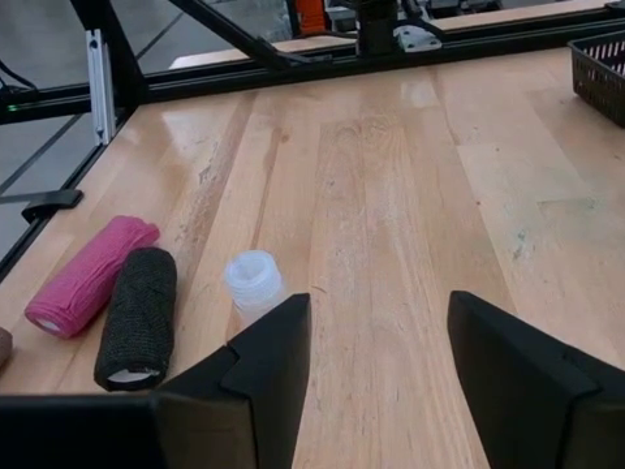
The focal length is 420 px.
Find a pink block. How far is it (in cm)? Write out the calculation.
Position in the image: (89, 272)
Opposite edges: (43, 329), (143, 220)
Size in the image = √((143 - 43)² + (329 - 220)²) = 148 px
Real size ≈ 10.8 cm
Depth = focal length · real size / size in the image = 420 · 10.8 / 148 = 30.6 cm
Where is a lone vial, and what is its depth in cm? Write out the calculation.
Position in the image: (253, 282)
Opposite edges: (229, 295), (281, 273)
Size in the image = √((281 - 229)² + (295 - 273)²) = 56 px
Real size ≈ 3.3 cm
Depth = focal length · real size / size in the image = 420 · 3.3 / 56 = 24.8 cm
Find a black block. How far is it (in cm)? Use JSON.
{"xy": [137, 317], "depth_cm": 27.2}
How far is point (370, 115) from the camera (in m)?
0.495
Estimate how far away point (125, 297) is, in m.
0.284
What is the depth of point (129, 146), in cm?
52.9
